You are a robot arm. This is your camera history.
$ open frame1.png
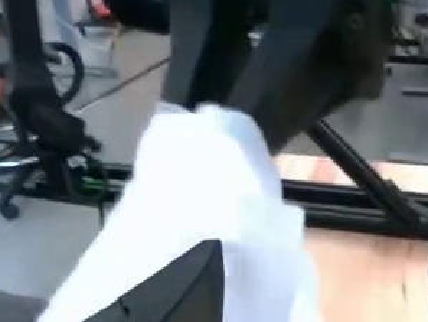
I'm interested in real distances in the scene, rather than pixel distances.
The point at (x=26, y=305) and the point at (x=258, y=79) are 54.7 cm apart.
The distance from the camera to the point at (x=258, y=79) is 13.5 cm.
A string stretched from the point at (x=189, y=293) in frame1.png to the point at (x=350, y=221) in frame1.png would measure 47.8 cm.
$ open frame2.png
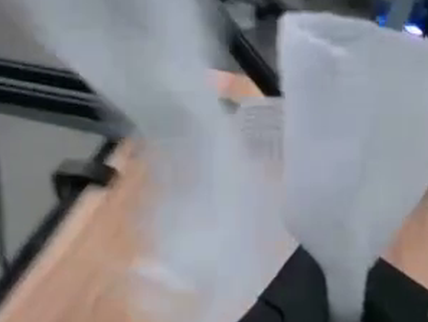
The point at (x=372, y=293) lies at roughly 7.3 cm from the camera.
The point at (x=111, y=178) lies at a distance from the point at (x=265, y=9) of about 238.2 cm.
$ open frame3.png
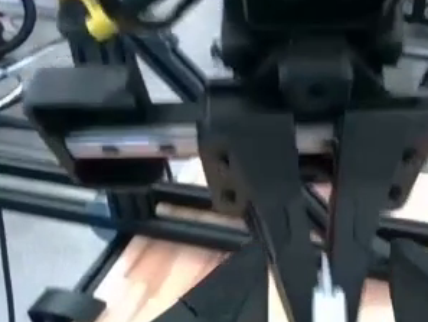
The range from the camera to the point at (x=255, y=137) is 14.8 cm.
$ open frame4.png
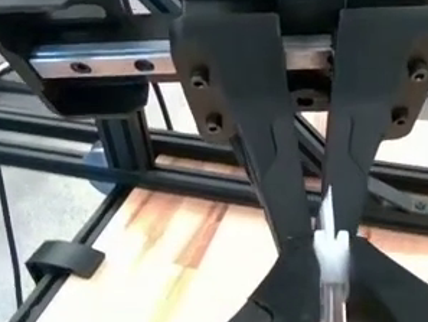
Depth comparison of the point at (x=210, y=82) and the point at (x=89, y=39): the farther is the point at (x=89, y=39).
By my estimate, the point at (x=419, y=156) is 46.0 cm from the camera.
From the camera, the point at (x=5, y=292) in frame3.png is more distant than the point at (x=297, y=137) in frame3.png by 124.2 cm.
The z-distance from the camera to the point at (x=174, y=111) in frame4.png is 56.0 cm.
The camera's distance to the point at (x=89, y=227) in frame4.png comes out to 42.7 cm.
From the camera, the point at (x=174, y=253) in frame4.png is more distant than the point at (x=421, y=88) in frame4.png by 25.9 cm.
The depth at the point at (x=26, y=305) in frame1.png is 58.8 cm.
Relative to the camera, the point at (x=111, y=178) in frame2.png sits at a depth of 49.8 cm.
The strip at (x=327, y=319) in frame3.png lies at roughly 12.3 cm from the camera.
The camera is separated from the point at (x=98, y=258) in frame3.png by 45.8 cm.
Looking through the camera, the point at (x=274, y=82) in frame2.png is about 50.1 cm away.
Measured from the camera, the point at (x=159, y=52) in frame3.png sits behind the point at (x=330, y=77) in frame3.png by 22.0 cm.
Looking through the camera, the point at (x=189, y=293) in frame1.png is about 7.7 cm away.
